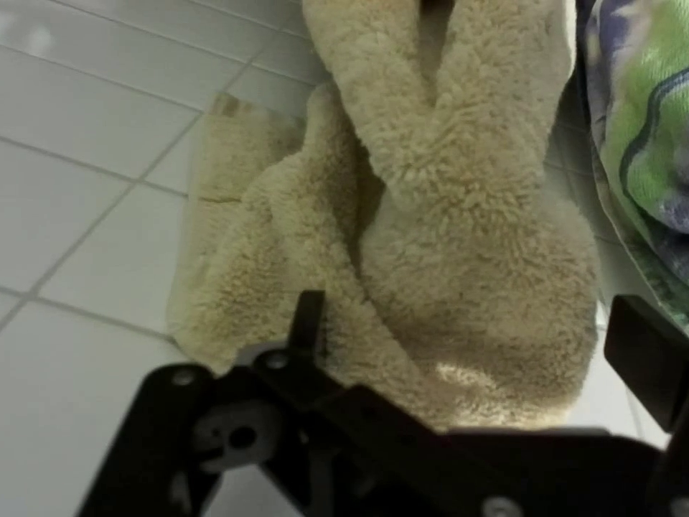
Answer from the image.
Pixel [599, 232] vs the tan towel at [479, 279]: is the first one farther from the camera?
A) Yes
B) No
A)
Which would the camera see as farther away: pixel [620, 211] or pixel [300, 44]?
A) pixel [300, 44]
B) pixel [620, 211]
A)
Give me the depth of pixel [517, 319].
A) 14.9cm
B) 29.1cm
A)
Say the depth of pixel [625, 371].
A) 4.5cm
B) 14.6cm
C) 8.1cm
B)
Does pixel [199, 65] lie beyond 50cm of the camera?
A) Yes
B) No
B)
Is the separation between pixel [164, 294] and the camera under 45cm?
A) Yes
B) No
A)
